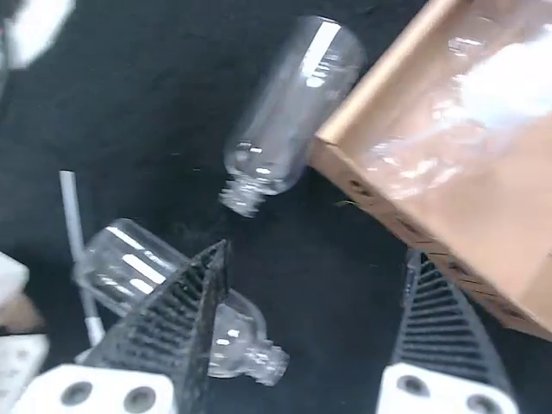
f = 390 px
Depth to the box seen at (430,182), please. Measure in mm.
About 234 millimeters

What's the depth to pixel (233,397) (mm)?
About 218 millimeters

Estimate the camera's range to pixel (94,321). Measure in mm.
About 220 millimeters

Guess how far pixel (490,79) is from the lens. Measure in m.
About 0.240 meters

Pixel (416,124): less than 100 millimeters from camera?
No

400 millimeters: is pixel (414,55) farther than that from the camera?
No

